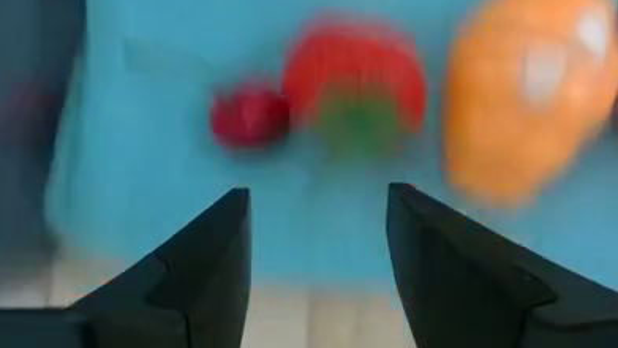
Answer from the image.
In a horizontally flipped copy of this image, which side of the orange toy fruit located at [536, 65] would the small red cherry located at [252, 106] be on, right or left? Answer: right
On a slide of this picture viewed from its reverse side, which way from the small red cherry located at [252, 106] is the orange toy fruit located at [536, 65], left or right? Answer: left
